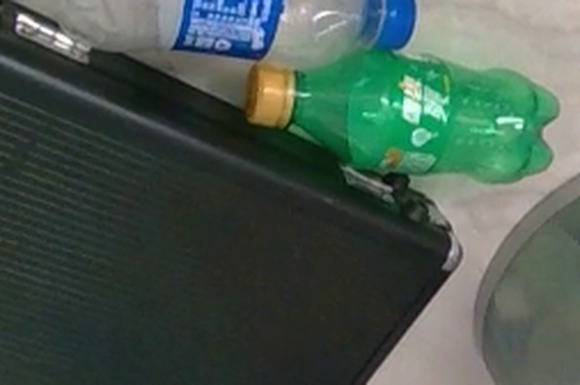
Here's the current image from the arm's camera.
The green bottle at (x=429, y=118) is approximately 5.7 cm in width.
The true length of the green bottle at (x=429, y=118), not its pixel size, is 15.1 cm.
